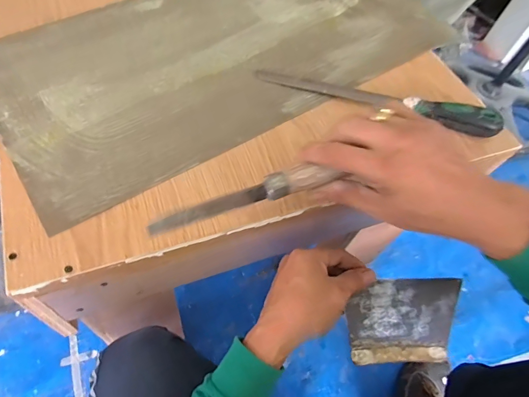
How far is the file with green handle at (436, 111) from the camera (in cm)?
46.2
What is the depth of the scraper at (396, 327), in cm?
43.0
